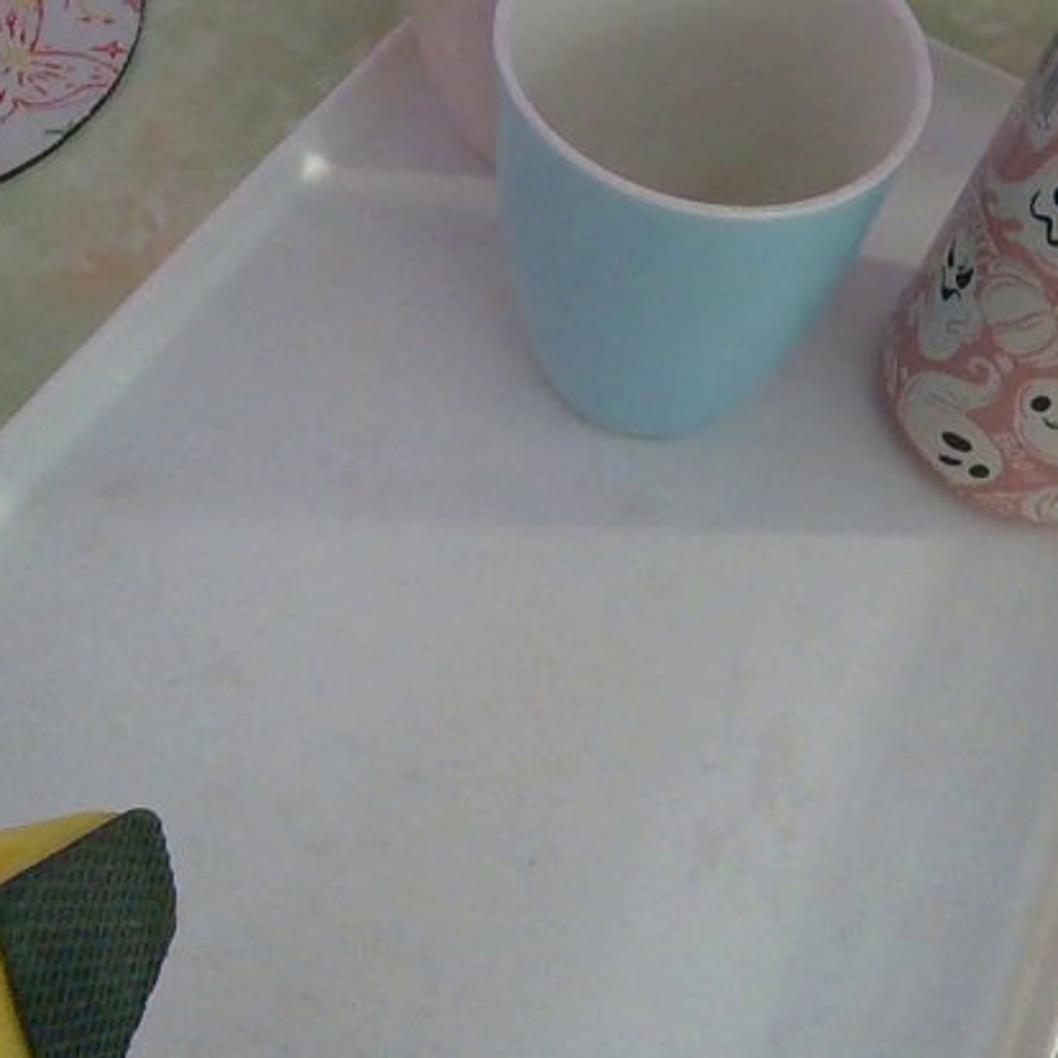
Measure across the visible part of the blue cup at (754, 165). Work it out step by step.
Actual size ≈ 7.6 cm
Edges: (499, 175), (902, 160)
Apparent size = √((902 − 499)² + (175 − 160)²) = 403 px
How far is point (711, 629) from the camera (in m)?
0.25
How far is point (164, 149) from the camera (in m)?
0.29
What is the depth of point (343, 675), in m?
0.23
